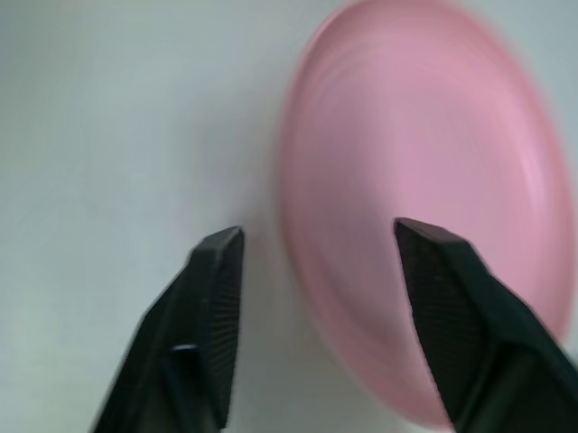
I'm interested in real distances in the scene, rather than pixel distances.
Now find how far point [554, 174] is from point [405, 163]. ~11.5cm.
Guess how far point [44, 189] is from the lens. ~9.5cm.
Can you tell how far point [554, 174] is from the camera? ~20.6cm.
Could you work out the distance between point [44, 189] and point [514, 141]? ~22.5cm.
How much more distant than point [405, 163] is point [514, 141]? ~4.2cm.
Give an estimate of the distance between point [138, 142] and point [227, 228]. ~3.8cm.
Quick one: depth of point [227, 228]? ~10.7cm.
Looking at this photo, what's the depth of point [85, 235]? ~9.8cm.
